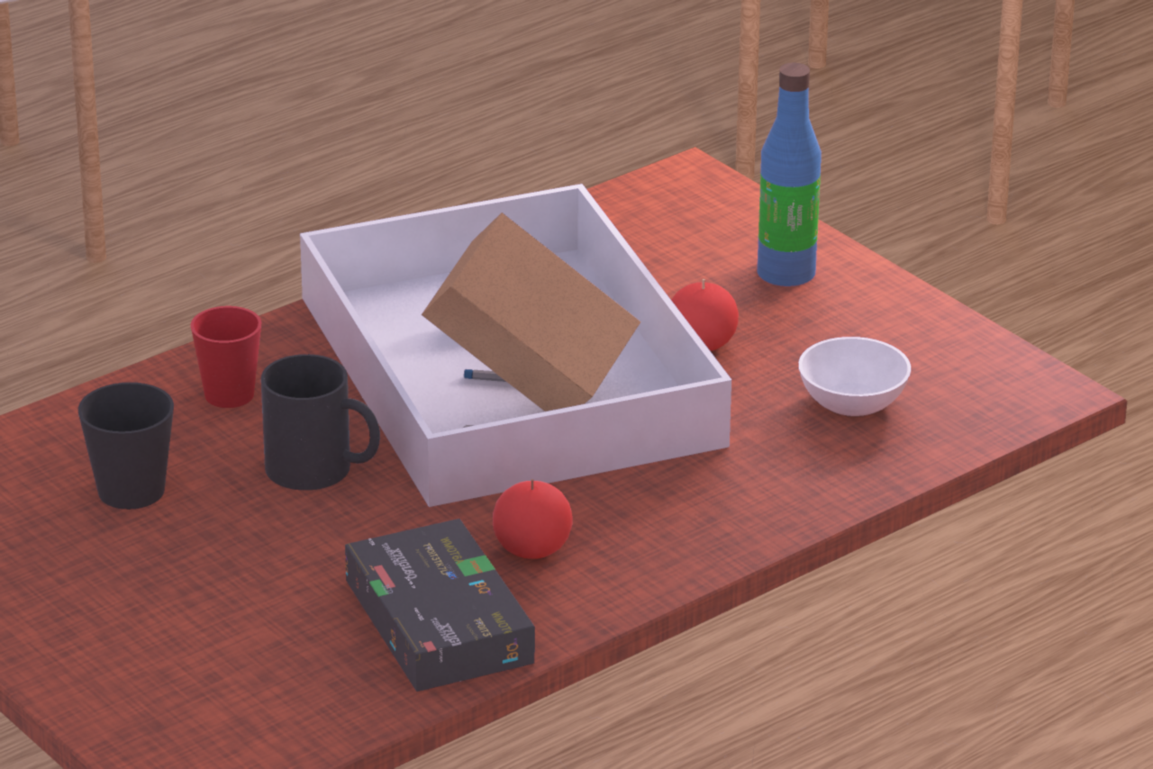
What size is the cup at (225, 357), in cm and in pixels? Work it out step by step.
Actual size ≈ 9.8 cm
Edge pixels: (225, 306), (225, 407)
Size in pixels = 407 − 306 = 101 px
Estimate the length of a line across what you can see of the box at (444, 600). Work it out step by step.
Actual size ≈ 11.9 cm
Edge pixels: (384, 639), (494, 569)
Size in pixels = √((494 − 384)² + (639 − 569)²) = 130 px
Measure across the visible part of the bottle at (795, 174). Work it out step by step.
Actual size ≈ 5.9 cm
Edge pixels: (760, 173), (819, 175)
Size in pixels = √((819 − 760)² + (175 − 173)²) = 59 px
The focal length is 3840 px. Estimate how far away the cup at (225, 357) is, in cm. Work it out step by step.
Distance = focal length × actual size / size in pixels = 3840 × 9.8 / 101 = 372.6 cm
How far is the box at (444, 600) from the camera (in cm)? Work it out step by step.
Distance = focal length × actual size / size in pixels = 3840 × 11.9 / 130 = 351.5 cm
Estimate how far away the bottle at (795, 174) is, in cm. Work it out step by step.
Distance = focal length × actual size / size in pixels = 3840 × 5.9 / 59 = 384.0 cm
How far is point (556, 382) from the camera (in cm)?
361.4
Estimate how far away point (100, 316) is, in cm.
529.8
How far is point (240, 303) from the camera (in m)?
5.331
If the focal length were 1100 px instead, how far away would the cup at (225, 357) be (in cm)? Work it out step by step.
Distance = focal length × actual size / size in pixels = 1100 × 9.8 / 101 = 106.7 cm
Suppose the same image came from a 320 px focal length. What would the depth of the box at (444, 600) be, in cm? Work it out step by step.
Distance = focal length × actual size / size in pixels = 320 × 11.9 / 130 = 29.3 cm
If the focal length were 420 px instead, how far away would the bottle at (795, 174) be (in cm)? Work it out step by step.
Distance = focal length × actual size / size in pixels = 420 × 5.9 / 59 = 42.0 cm
